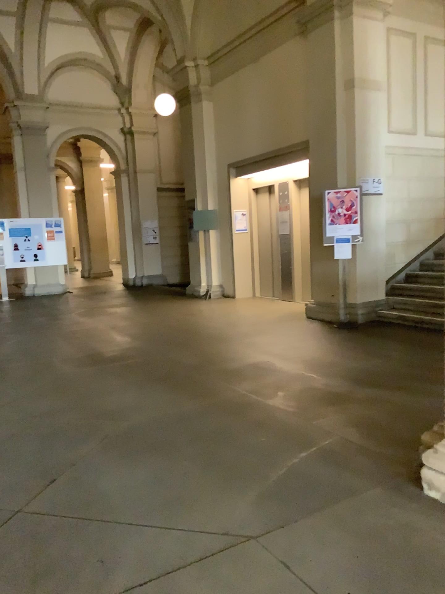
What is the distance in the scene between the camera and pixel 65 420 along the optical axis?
3.51 m

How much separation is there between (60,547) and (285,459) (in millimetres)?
1252

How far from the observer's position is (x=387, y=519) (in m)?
2.13

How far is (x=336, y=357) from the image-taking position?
4789mm

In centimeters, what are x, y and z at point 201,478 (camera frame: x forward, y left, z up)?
(259, 10, -98)

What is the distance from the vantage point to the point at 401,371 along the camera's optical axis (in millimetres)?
4223

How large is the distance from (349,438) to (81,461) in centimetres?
159

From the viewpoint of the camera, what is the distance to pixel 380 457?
106 inches

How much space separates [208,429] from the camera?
10.6ft

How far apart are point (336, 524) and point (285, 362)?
2.64 m

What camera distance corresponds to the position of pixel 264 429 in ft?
10.5

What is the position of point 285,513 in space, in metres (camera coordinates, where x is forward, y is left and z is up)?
(2.23, -0.29, -1.00)

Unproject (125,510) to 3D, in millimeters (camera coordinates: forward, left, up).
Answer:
(2307, 452, -1030)

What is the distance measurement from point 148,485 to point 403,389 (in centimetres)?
216

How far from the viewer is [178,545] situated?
80.3 inches

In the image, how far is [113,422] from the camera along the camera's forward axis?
11.2 ft

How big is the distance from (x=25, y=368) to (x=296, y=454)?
3182mm
